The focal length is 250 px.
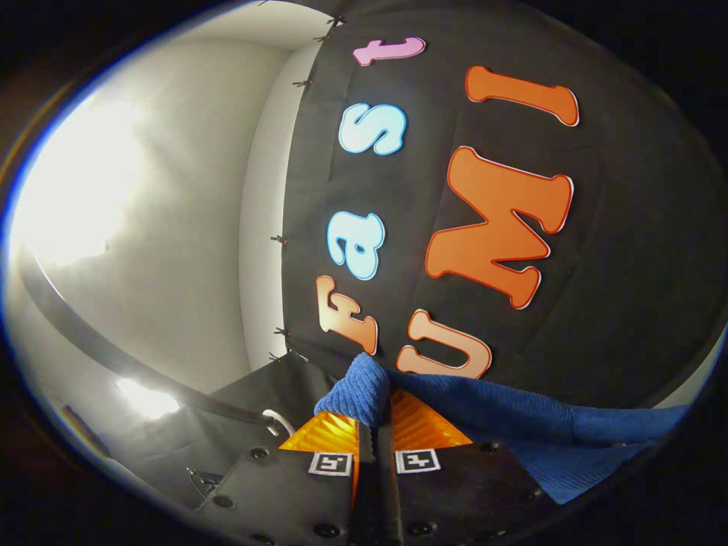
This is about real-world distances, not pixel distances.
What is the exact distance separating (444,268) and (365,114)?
617 millimetres

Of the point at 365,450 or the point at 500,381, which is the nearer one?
the point at 365,450

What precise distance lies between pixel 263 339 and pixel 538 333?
1248mm

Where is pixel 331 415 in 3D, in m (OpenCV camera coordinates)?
(-0.016, 0.078, 0.099)

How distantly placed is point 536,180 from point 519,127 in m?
0.164

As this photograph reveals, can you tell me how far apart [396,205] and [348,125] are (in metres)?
0.390

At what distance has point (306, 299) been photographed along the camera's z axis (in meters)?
0.949

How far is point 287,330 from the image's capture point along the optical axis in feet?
3.463

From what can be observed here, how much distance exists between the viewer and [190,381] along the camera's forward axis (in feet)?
3.385

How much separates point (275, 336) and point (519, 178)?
1.223 meters

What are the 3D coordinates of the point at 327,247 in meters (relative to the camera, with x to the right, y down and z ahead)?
(-0.130, -0.102, 0.851)

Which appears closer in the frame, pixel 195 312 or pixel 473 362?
pixel 473 362

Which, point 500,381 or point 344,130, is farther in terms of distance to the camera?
point 344,130

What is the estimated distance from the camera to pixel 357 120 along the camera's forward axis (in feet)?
2.201

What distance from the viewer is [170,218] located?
0.858 meters

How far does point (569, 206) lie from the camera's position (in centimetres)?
39.0

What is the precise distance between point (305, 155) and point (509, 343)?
1.029 m

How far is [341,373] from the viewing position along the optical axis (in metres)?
0.881

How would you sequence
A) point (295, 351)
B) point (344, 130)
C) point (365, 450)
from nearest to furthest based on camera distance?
point (365, 450)
point (344, 130)
point (295, 351)

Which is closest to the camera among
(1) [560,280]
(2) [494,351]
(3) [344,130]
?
(1) [560,280]

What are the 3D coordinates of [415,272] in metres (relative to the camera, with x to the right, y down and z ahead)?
(0.144, -0.001, 0.666)

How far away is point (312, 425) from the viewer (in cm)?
9.0

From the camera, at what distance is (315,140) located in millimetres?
813
